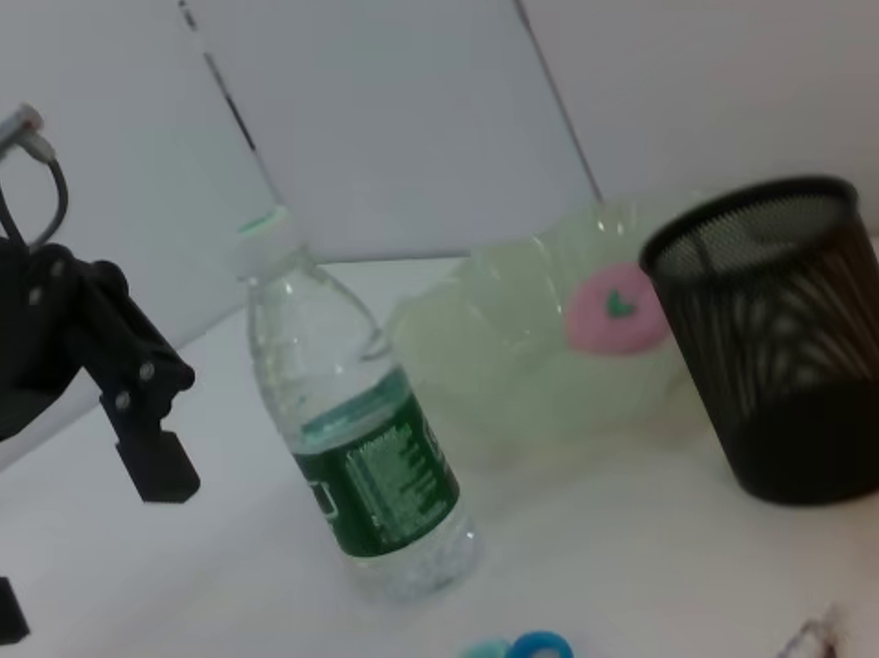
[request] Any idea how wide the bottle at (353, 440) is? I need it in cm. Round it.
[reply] 6 cm
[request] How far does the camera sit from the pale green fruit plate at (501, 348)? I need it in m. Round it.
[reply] 0.65 m
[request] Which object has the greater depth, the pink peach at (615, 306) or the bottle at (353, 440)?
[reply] the pink peach
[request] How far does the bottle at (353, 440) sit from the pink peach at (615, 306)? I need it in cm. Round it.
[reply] 18 cm
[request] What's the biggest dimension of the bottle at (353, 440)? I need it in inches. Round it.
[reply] 7 in
